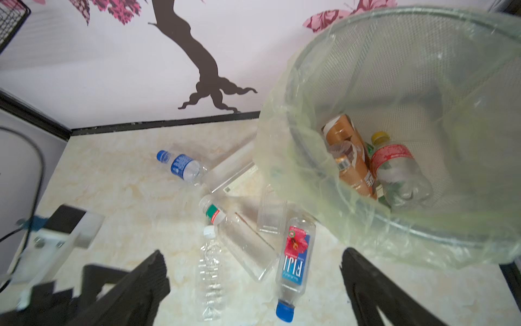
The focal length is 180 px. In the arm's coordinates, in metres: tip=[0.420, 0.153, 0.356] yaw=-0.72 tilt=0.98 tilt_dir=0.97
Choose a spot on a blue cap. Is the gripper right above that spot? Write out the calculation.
Blue cap: at (285, 309)
Where the gripper would land: (278, 261)
Error right in the picture ≈ 0.007 m
Error up in the picture ≈ -0.070 m
Picture right, in the arm's axes = (cos(yaw), sin(yaw)) = (cos(-0.72), sin(-0.72)) = (0.752, -0.659)
Picture up, in the arm's axes = (-sin(yaw), cos(yaw)) = (0.659, 0.752)
Move = error right × picture right + error up × picture up = 0.007 × (0.752, -0.659) + (-0.070) × (0.659, 0.752) = (-0.041, -0.057) m
Target = tip + move = (0.420, 0.153) + (-0.041, -0.057) = (0.379, 0.096) m
Length of the move = √((-0.041)² + (-0.057)²) = 0.070 m
Lined up (within 0.02 m)? 0.070 ≥ 0.02, so no
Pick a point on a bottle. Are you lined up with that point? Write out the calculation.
Bottle: at (407, 188)
Where the gripper would land: (278, 261)
Error right in the picture ≈ 0.217 m
Error up in the picture ≈ 0.093 m
Picture right, in the arm's axes = (cos(yaw), sin(yaw)) = (cos(-0.72), sin(-0.72)) = (0.752, -0.659)
Picture up, in the arm's axes = (-sin(yaw), cos(yaw)) = (0.659, 0.752)
Move = error right × picture right + error up × picture up = 0.217 × (0.752, -0.659) + 0.093 × (0.659, 0.752) = (0.224, -0.073) m
Target = tip + move = (0.420, 0.153) + (0.224, -0.073) = (0.644, 0.080) m
Length of the move = √(0.224² + (-0.073)²) = 0.236 m
Lined up (within 0.02 m)? 0.236 ≥ 0.02, so no
